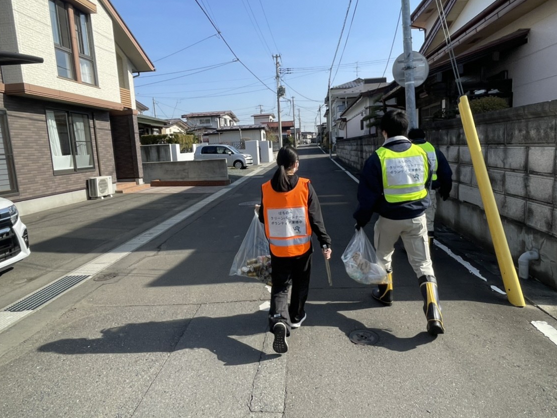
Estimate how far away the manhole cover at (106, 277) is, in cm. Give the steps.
Edges: (93, 279), (117, 275)
Actual span ≈ 33.7 cm
Span in the image = sqrt((117 - 93)^2 + (279 - 275)^2) = 24 px
Focal length ≈ 380 px
Distance from the camera = focal length * actual span / span in the image = 380 * 33.7 / 24 = 533.6 cm
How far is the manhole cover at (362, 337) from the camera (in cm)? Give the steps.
Edges: (348, 337), (378, 337)
Actual span ≈ 25.4 cm
Span in the image = 378 - 348 = 30 px
Distance from the camera = focal length * actual span / span in the image = 380 * 25.4 / 30 = 321.7 cm
